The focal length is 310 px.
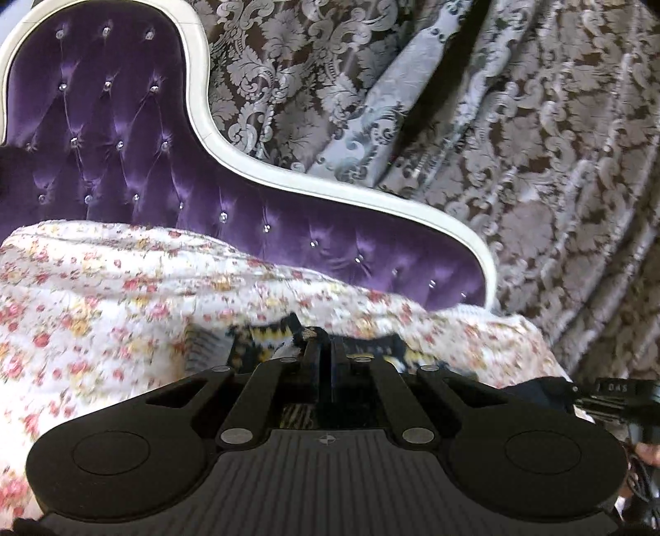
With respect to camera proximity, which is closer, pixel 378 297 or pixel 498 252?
pixel 378 297

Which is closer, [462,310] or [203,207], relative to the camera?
[203,207]

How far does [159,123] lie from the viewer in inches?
18.04

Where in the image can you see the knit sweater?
[264,336]

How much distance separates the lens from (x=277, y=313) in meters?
0.444

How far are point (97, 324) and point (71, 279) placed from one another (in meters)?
0.102

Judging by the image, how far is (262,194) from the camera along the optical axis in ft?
1.846

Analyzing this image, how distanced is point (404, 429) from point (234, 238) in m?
0.559

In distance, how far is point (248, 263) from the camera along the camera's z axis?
1.717 feet

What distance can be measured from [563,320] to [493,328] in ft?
0.858

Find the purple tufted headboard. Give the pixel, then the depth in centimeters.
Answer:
(123, 164), 45.6 centimeters

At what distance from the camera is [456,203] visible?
2.027 feet

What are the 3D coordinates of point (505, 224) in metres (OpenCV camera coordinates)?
(0.419, -0.120, 0.628)

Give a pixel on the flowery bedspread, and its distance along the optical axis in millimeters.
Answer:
(103,297), 308 millimeters

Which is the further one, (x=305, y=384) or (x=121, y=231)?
(x=121, y=231)

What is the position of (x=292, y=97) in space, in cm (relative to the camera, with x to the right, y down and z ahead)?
(-7.0, -35.9, 54.7)

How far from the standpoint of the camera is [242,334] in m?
0.365

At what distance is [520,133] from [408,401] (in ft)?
2.198

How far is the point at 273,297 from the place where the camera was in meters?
0.468

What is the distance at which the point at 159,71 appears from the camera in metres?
0.412
